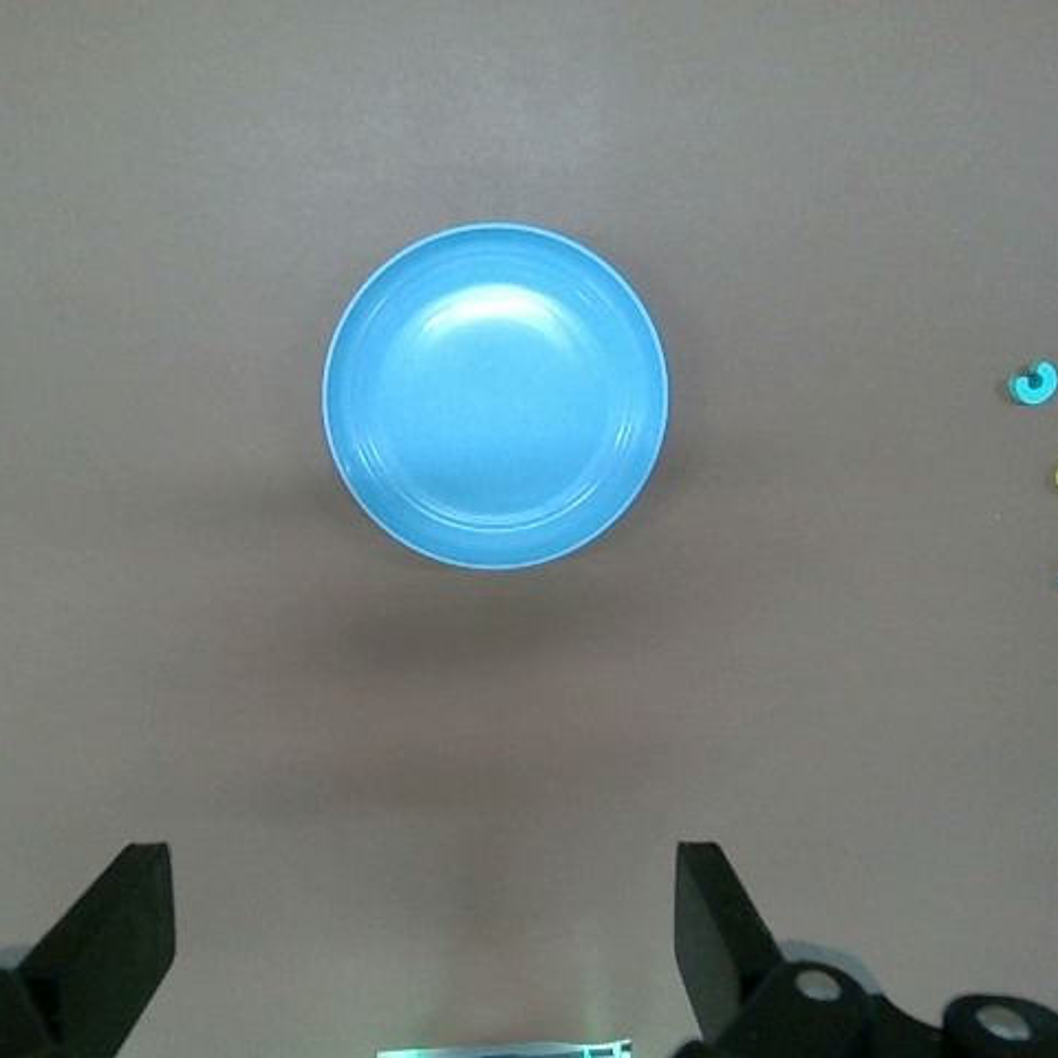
the blue plate measured width - 19.5 cm
